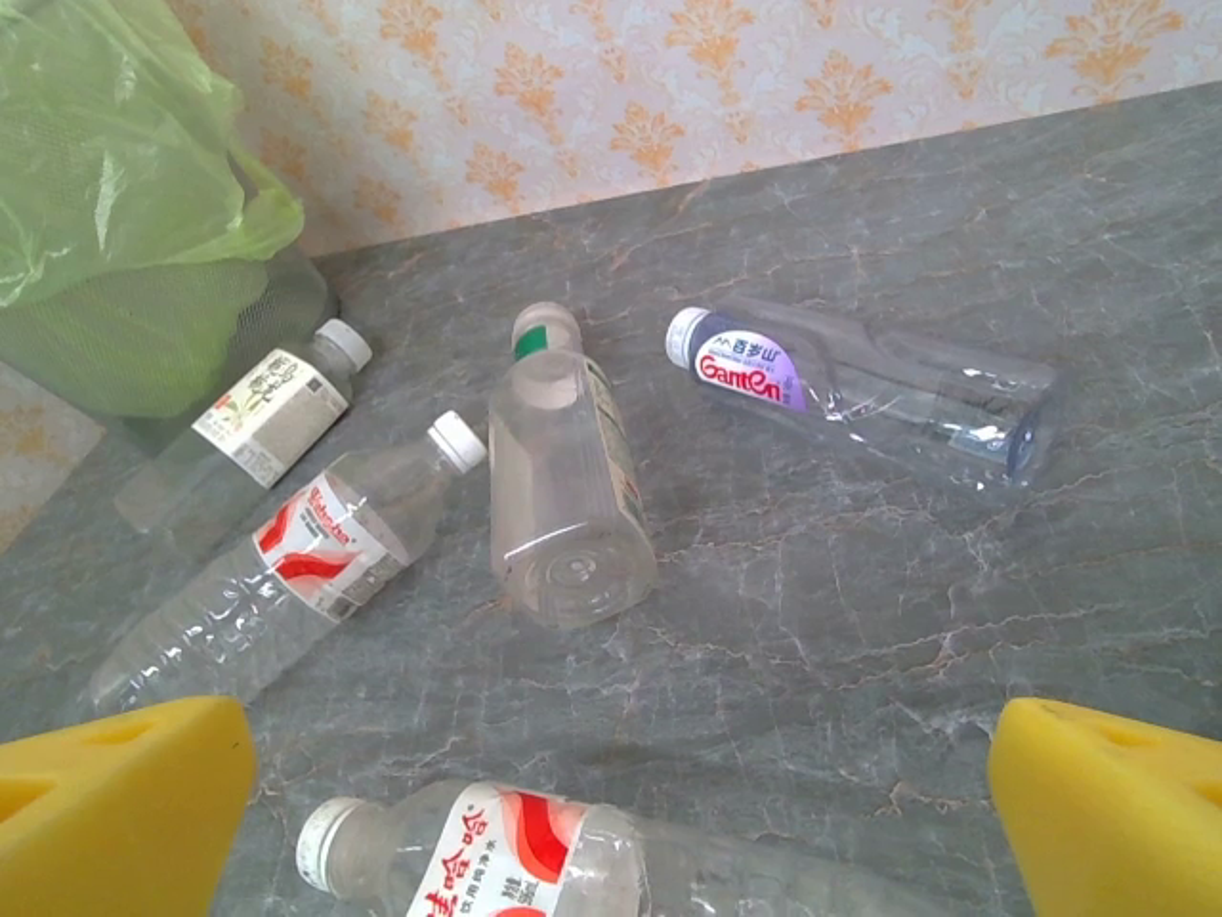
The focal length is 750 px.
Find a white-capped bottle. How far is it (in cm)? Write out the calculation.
Location: (358, 524)
Edges: (253, 535), (331, 629)
Span in pixels = √((331 - 253)² + (629 - 535)²) = 122 px
True span ≈ 6.2 cm
Depth = focal length · true span / span in pixels = 750 · 6.2 / 122 = 38.1 cm
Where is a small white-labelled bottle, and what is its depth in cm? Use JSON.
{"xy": [575, 562], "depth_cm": 30.0}
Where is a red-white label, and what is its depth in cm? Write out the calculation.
Location: (329, 549)
Edges: (284, 503), (374, 593)
Span in pixels = √((374 - 284)² + (593 - 503)²) = 127 px
True span ≈ 6.4 cm
Depth = focal length · true span / span in pixels = 750 · 6.4 / 127 = 37.8 cm
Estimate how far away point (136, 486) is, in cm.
49.6
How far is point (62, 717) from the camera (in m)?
0.45
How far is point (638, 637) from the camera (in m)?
0.33
